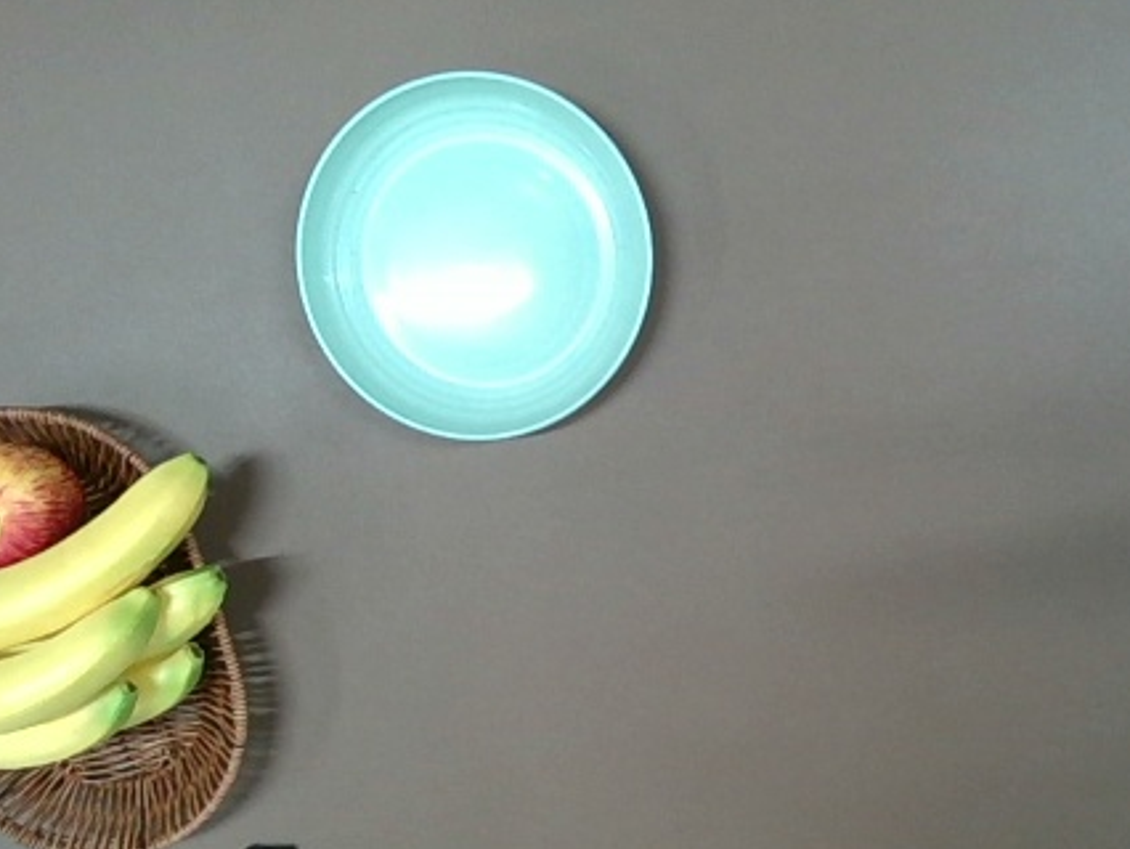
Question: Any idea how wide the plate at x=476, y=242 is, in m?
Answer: ~0.196 m.

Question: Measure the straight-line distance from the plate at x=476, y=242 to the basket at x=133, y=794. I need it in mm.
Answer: ~399 mm.

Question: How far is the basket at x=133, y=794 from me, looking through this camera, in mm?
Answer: ~633 mm.

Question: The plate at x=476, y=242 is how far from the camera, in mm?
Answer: ~580 mm.

